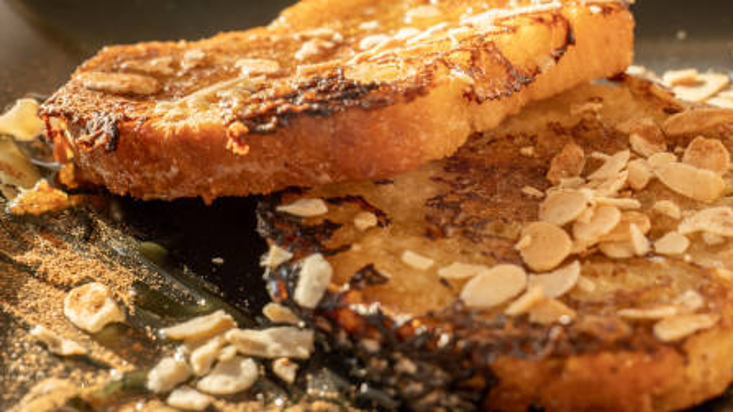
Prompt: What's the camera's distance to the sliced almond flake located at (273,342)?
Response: approximately 26.3 cm

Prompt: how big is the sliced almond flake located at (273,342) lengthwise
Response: approximately 1.6 cm

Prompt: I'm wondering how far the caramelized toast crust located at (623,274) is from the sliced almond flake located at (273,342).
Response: approximately 6.5 cm

